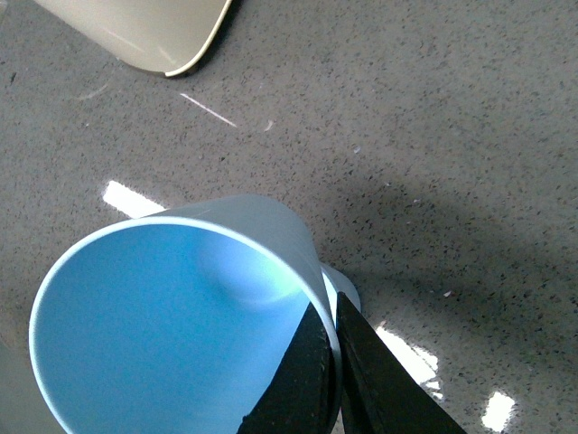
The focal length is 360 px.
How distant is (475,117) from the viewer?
0.241m

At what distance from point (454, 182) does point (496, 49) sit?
0.095 metres

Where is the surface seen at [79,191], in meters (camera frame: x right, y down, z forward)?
(-0.228, -0.033, 0.387)

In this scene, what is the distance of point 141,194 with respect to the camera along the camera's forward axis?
35.0cm

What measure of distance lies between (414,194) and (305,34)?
6.55 inches

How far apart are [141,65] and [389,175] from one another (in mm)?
253

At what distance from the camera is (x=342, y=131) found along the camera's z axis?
0.278 metres

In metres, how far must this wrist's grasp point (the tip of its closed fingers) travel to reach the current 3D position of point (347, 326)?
0.019

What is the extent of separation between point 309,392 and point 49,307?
7.0 cm

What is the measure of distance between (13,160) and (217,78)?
0.302 meters

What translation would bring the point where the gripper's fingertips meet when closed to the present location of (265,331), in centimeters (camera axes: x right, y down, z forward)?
(-1.9, 2.9, 6.8)

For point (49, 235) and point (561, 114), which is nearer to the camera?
point (561, 114)

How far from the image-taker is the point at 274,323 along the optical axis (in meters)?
0.172

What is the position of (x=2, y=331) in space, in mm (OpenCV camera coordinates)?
(-327, 125, 405)

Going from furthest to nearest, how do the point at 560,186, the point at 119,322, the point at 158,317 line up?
the point at 560,186
the point at 158,317
the point at 119,322

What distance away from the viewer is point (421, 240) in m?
0.244

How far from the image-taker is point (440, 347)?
23.1 centimetres

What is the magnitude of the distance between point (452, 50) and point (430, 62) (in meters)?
0.016

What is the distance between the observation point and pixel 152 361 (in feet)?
0.409

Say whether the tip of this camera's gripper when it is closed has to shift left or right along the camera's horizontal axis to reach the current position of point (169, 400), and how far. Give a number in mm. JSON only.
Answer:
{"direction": "left", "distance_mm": 48}

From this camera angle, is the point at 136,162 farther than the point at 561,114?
Yes

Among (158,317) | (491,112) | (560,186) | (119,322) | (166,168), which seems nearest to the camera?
(119,322)

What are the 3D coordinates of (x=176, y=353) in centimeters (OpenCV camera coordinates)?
(-4.3, 5.0, 13.6)

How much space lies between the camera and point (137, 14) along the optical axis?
28.4cm

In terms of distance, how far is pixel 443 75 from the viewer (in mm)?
253

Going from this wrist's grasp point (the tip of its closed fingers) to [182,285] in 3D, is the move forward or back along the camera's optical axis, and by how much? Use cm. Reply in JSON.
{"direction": "forward", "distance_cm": 5.7}

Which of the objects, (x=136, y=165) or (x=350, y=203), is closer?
(x=350, y=203)
